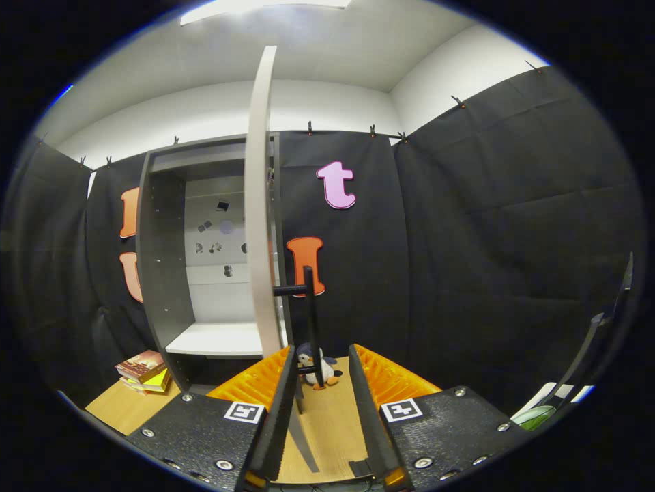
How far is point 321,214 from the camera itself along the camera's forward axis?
1.046m

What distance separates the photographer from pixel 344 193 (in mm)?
1074

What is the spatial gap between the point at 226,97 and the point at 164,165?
1279 mm

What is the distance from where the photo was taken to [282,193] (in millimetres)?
1016

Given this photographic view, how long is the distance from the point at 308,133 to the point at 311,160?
0.675ft

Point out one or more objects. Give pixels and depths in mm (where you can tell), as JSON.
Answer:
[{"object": "smooth white shelf", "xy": [217, 339], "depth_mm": 521}, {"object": "shoe cabinet door", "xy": [260, 205]}, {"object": "wooden floor", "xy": [325, 423]}, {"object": "small plush penguin", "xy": [327, 372]}]

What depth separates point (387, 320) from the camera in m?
1.064

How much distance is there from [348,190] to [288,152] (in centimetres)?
38.1

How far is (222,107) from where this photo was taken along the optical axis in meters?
1.120

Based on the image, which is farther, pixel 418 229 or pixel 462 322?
pixel 418 229

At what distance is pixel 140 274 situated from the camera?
1.273ft

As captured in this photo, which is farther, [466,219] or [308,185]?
[308,185]

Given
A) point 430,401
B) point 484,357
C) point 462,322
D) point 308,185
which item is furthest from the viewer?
point 308,185

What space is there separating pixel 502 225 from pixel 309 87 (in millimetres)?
1658

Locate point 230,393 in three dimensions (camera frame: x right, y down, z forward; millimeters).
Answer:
(-45, 78, 75)

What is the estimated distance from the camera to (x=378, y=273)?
1072mm

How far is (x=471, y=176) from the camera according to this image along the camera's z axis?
0.754m

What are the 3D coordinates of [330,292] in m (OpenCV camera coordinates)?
(0.015, 0.248, 1.032)
